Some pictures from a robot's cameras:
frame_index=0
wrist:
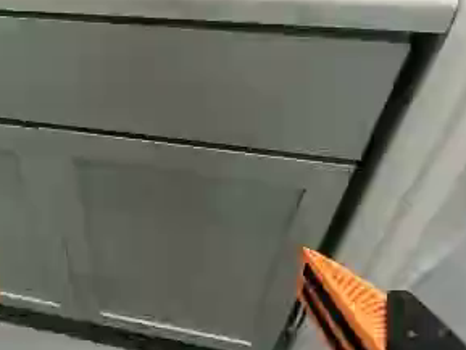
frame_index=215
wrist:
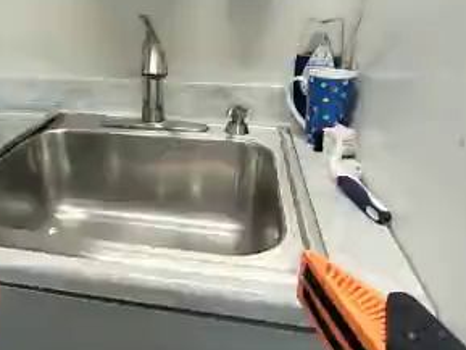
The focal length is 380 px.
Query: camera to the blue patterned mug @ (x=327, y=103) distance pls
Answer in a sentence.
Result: I'd estimate 32.6 inches.
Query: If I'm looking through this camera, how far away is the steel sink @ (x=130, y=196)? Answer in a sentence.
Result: I'd say 36.1 inches.
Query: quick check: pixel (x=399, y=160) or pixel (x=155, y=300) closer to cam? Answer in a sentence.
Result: I'd say pixel (x=155, y=300).
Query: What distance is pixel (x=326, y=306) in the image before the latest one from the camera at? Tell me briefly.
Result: Roughly 6.5 inches.
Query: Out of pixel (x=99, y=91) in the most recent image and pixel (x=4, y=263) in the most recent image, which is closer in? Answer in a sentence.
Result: It looks like pixel (x=4, y=263) in the most recent image is nearer.
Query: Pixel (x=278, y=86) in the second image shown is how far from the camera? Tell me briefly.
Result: Around 37.9 inches.
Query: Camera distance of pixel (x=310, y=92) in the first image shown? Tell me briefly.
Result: Roughly 19.9 inches.
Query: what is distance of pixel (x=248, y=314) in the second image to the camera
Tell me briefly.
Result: About 18.5 inches.
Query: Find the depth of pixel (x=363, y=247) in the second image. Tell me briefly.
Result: Looks like 22.2 inches.
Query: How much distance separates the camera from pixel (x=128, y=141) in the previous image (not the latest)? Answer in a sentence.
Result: Its depth is about 21.8 inches.
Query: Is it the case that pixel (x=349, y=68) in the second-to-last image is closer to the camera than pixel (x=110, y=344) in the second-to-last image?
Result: Yes.
